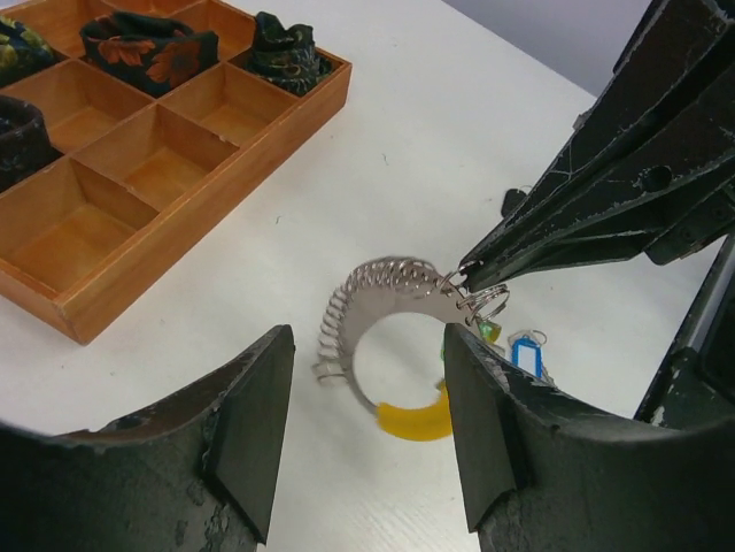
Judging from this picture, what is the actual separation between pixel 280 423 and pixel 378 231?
277 mm

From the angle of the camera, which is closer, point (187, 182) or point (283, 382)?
point (283, 382)

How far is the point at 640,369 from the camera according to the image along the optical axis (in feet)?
1.191

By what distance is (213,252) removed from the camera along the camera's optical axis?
340 mm

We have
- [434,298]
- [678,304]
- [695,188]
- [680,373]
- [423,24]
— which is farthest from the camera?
[423,24]

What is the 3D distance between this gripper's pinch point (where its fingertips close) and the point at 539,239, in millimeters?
74

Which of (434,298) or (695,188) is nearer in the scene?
(695,188)

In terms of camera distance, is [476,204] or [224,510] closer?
[224,510]

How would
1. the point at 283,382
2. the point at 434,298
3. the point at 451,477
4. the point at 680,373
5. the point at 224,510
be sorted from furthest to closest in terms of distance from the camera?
the point at 680,373
the point at 451,477
the point at 434,298
the point at 283,382
the point at 224,510

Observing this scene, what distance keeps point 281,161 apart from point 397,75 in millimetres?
225

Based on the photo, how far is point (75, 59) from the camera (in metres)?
0.363

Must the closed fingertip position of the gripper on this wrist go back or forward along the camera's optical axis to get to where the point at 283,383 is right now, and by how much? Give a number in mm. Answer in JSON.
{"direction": "back", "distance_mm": 22}

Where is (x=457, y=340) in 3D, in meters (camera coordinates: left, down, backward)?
(-0.023, 0.018, -0.125)

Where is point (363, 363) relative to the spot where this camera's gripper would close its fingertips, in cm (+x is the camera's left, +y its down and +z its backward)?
(0.5, 4.3, -16.4)

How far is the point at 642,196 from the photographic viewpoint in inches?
5.72

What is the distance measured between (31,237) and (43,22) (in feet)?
0.746

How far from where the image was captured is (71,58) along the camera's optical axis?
14.29 inches

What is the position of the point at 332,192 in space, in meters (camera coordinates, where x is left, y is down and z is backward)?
(0.038, -0.074, -0.404)

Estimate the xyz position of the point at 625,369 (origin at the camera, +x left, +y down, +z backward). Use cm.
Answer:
(-20.3, 7.6, -36.0)

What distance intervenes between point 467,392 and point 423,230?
29.9cm

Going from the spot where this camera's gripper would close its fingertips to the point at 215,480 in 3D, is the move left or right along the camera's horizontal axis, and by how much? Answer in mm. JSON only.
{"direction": "left", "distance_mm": 24}

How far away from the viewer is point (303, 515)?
251 millimetres

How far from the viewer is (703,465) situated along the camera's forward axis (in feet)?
0.122

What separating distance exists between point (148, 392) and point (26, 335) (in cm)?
8.6

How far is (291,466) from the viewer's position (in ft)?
0.873

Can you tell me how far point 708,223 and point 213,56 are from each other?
388 mm

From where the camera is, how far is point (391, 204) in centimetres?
41.2
